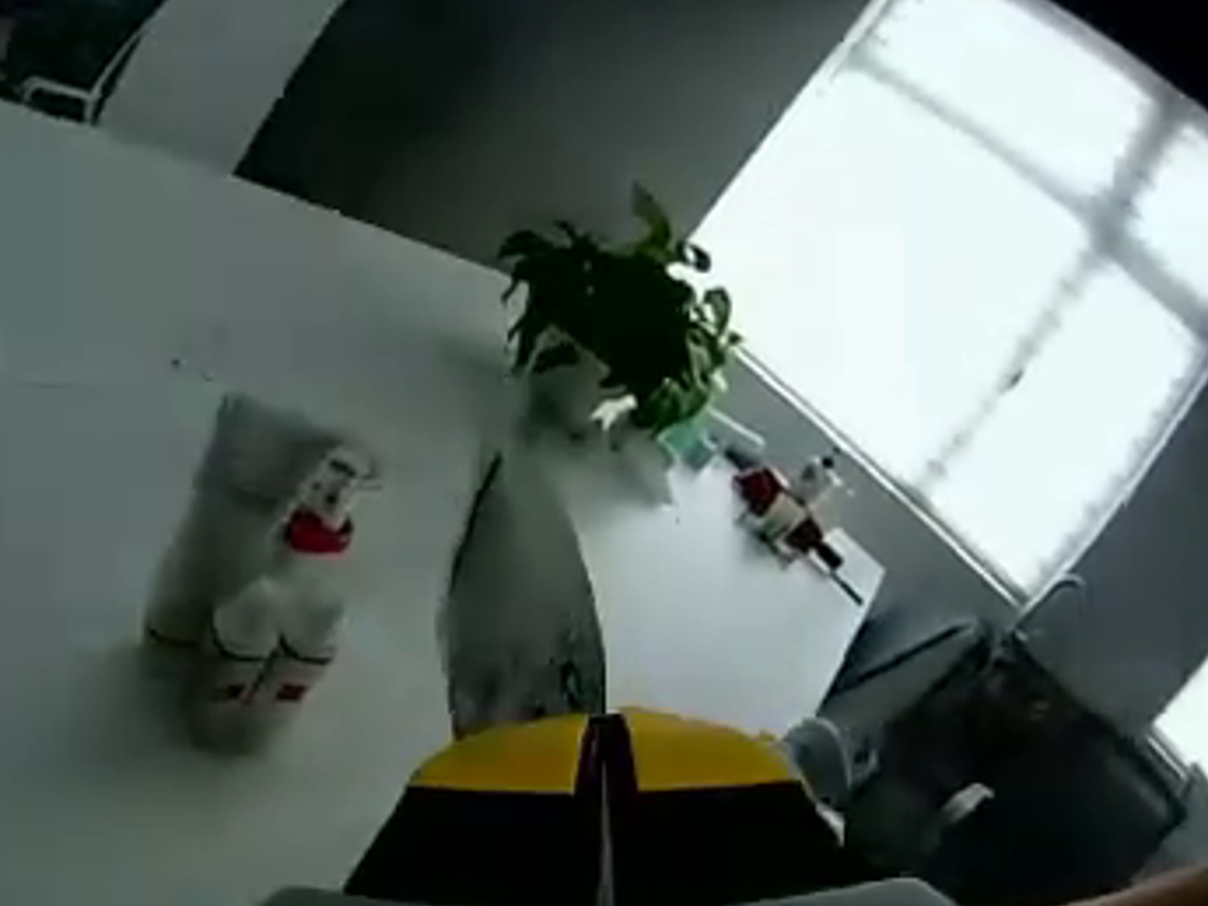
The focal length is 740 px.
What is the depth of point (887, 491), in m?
2.198
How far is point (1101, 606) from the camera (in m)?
1.810
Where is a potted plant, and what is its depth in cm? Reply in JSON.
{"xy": [614, 323], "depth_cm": 106.8}
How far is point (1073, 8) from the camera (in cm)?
195.3
